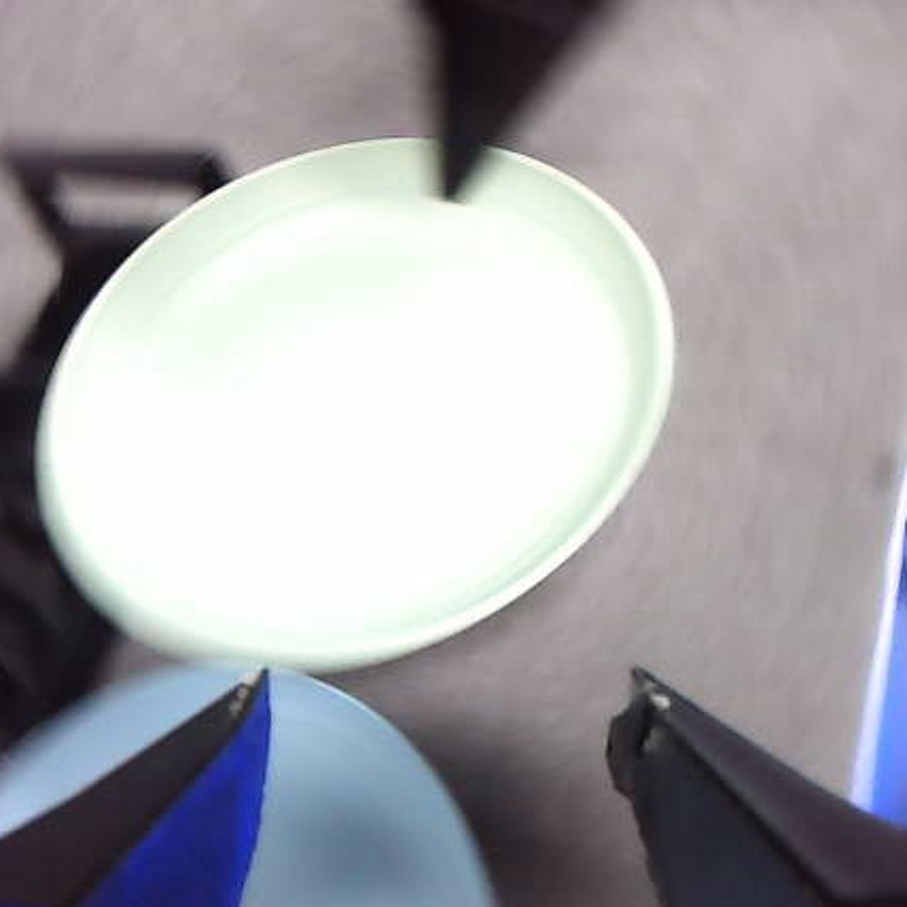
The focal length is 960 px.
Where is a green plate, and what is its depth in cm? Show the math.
Position in the image: (354, 401)
Endpoints: (58, 550), (648, 256)
Apparent size = √((648 − 58)² + (550 − 256)²) = 659 px
Actual size ≈ 22.2 cm
Depth = focal length × actual size ÷ apparent size = 960 × 22.2 ÷ 659 = 32.3 cm
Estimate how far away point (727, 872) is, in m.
0.095
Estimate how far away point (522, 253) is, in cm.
36.6
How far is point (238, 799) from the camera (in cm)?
11.2
